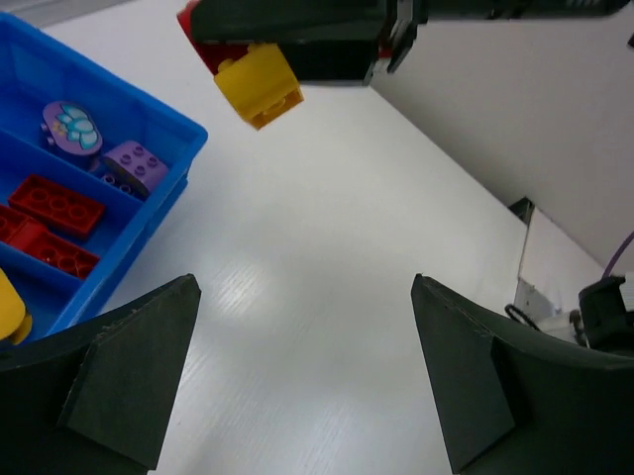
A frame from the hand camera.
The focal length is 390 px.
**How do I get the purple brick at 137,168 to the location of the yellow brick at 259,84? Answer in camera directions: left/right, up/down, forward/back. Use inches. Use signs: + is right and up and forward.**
(5.6, 0.2, -7.2)

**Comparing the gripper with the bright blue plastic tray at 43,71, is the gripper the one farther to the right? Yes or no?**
Yes

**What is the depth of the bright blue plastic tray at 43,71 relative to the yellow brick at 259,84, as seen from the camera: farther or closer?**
farther

